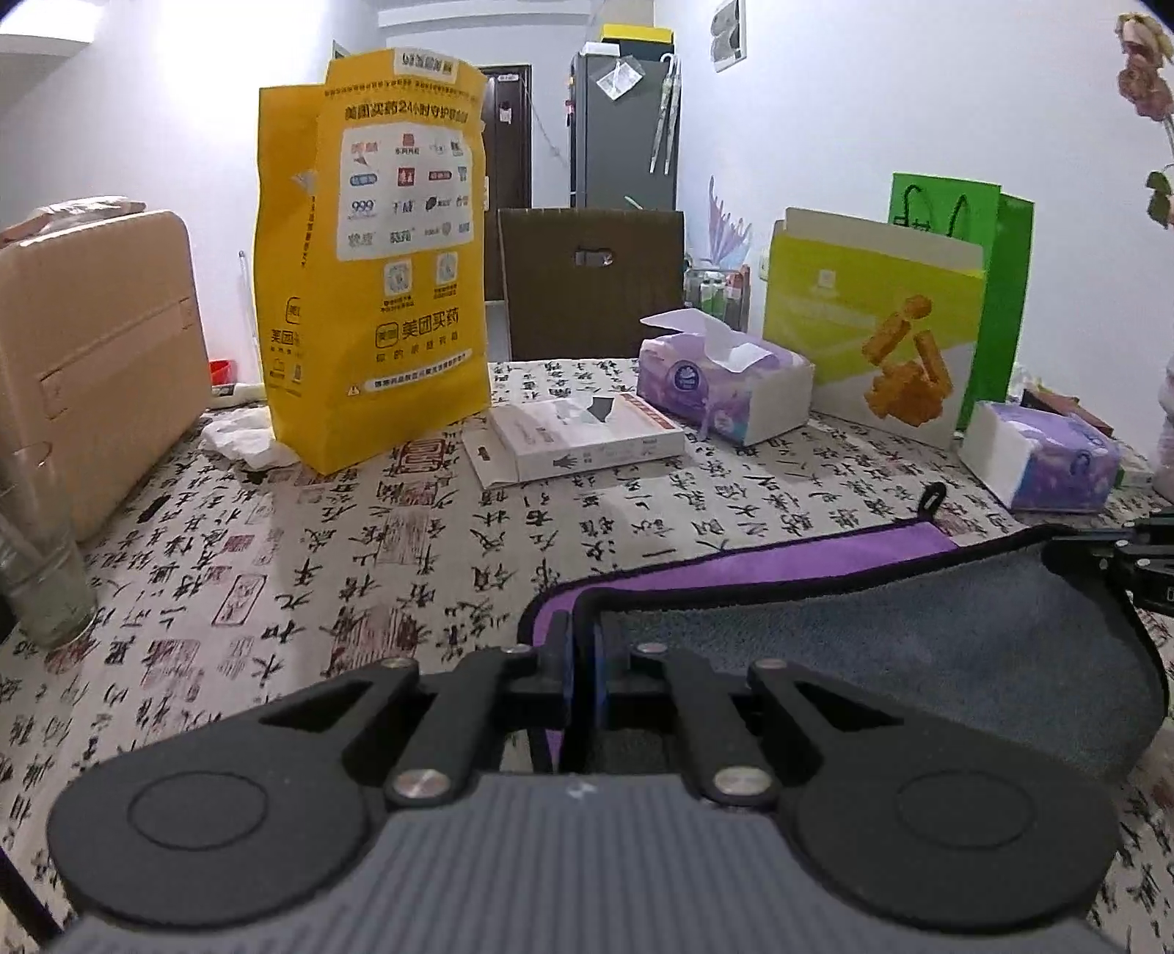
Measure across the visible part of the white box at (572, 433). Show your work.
Actual span ≈ 15.4 cm
Edge pixels: (468, 451), (665, 417)
Apparent span = √((665 − 468)² + (451 − 417)²) = 200 px
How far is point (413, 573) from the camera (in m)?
0.290
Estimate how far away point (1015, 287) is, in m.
0.415
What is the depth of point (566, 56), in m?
3.430
